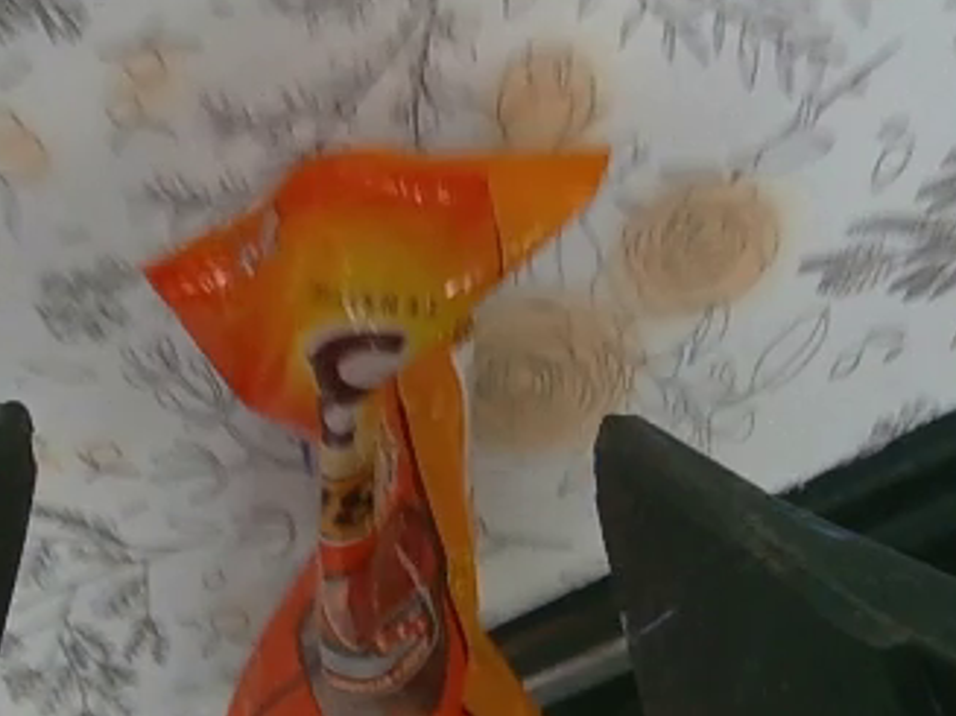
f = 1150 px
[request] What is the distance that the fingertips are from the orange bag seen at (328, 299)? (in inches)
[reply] 1.0
